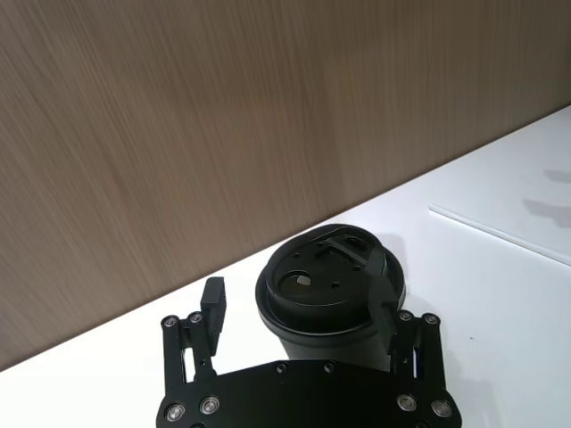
Question: Give me the range from the camera to the spot at pixel (87,134). Answer in cm. A rough figure will do.
Answer: 29

Question: What's the depth of the spot at pixel (52,321) in this frame in cm? A rough figure will do.
Answer: 35

Question: How far do you reckon the spot at pixel (87,134) is from the spot at pixel (50,142) in cm? A rough figure will do.
Answer: 3

Question: How far does the camera sit from the spot at pixel (180,324) in cm? A rough figure will do.
Answer: 14

